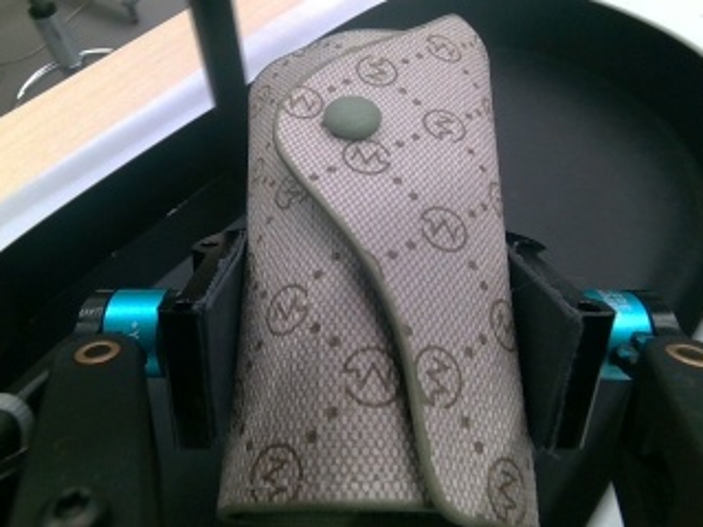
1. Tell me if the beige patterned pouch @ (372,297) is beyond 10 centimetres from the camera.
No
